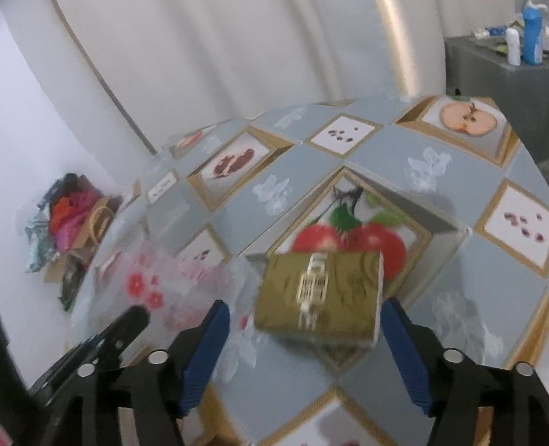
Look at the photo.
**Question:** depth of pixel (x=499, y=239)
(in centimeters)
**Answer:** The camera is 12.2 centimeters from pixel (x=499, y=239).

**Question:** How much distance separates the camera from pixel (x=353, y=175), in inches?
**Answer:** It's about 8.2 inches away.

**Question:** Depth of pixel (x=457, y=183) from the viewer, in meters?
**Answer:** 0.160 meters or so.

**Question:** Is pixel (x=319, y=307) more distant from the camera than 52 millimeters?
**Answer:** yes

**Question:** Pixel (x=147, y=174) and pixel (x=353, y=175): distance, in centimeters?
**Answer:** Straight line: 35.6 centimeters.

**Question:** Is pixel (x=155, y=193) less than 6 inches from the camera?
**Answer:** no

